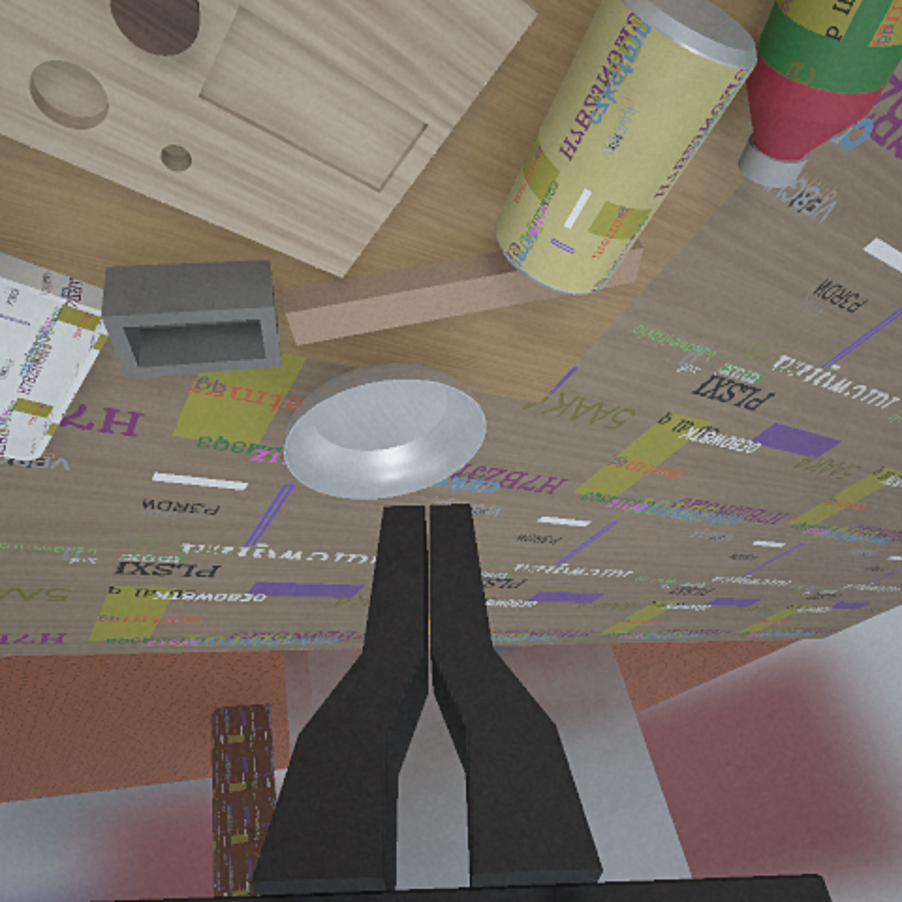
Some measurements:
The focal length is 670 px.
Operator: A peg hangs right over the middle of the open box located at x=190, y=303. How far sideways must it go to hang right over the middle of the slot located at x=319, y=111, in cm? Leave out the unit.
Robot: 13.3
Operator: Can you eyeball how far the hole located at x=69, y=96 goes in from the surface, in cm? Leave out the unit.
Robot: 0.9
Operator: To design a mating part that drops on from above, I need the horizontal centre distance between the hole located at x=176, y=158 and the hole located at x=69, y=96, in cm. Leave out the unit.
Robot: 4.1
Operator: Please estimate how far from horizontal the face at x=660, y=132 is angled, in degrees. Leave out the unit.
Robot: 10
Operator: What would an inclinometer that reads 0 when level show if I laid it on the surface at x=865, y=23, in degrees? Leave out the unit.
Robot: 24
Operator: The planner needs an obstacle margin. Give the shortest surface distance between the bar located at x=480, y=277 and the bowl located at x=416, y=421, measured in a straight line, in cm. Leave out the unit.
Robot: 2.7
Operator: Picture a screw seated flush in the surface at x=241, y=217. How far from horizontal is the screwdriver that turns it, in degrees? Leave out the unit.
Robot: 90
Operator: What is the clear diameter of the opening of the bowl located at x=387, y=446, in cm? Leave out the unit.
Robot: 13.6
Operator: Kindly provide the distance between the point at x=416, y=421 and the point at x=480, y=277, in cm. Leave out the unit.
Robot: 14.7
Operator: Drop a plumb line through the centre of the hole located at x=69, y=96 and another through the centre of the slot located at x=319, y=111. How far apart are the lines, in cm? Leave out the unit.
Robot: 9.3
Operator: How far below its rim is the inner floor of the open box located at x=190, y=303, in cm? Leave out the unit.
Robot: 2.8
